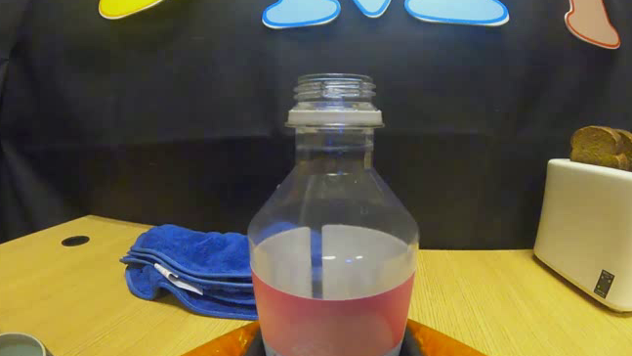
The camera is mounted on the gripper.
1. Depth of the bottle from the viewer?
3.1 in.
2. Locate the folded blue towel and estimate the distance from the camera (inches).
(183, 265), 11.5 in
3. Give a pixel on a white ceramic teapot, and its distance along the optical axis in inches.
White ceramic teapot not found.
